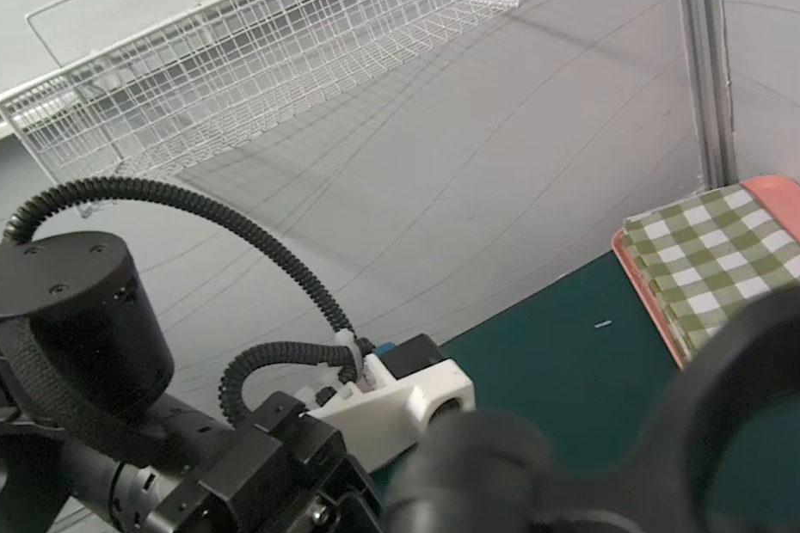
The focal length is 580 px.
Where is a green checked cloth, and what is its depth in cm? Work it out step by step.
Location: (710, 247)
Edge pixels: (651, 292), (780, 226)
Size in pixels = sqrt((780 - 651)**2 + (292 - 226)**2) = 145 px
True size ~ 15.7 cm
Distance from the camera = focal length * true size / size in pixels = 580 * 15.7 / 145 = 62.8 cm
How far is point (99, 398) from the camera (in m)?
0.227
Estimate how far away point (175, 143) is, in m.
0.558
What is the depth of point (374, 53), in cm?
57.5
